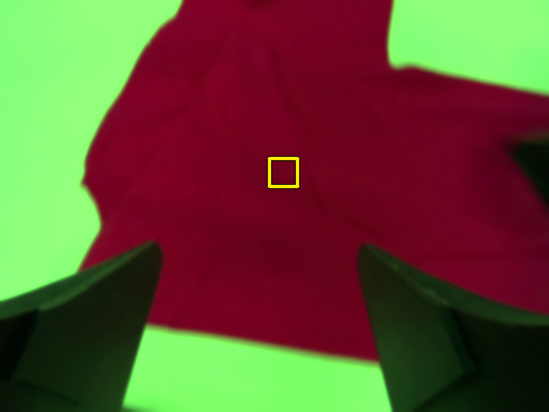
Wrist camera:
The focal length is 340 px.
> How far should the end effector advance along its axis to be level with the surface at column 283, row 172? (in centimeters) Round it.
Approximately 15 cm
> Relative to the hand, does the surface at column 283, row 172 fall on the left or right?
Right
